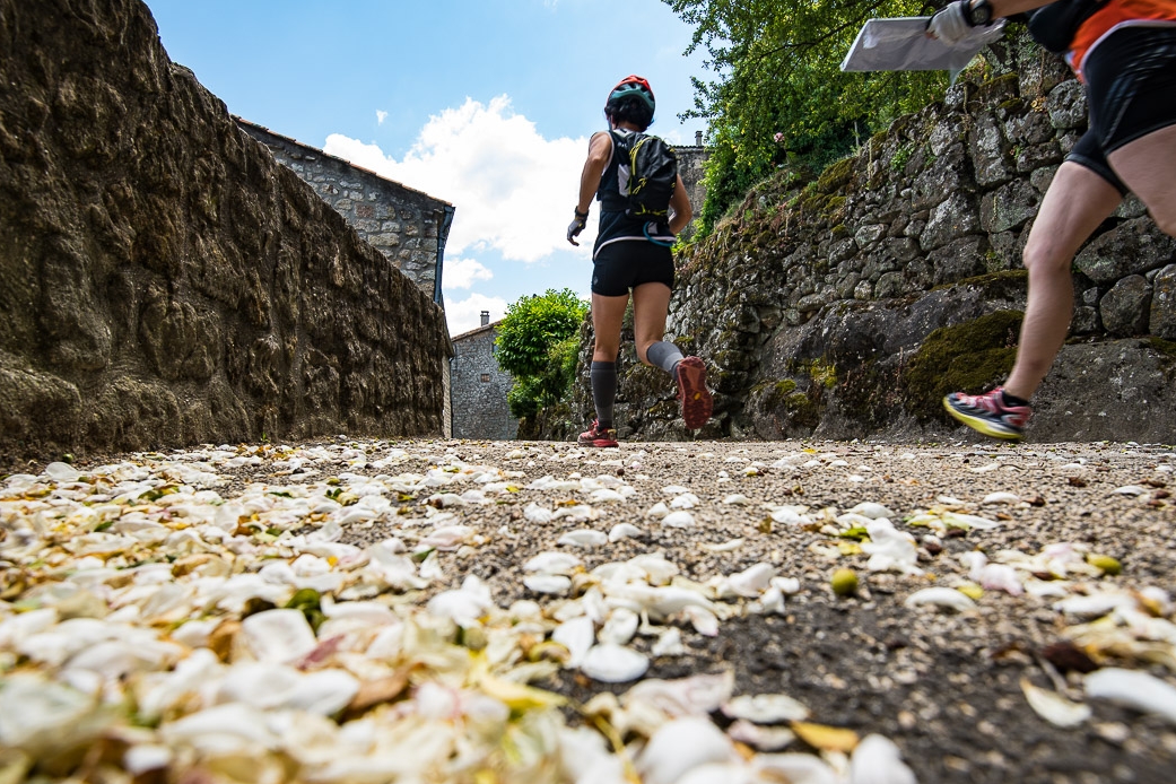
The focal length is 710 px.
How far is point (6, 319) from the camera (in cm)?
170.8
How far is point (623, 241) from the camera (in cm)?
299.1
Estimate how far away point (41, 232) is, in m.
1.79
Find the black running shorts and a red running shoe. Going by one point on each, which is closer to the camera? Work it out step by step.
Black running shorts: pixel (1140, 89), depth ≈ 173.3 cm
Red running shoe: pixel (989, 412), depth ≈ 211.9 cm
Depths: 173.3 < 211.9
Closer: black running shorts
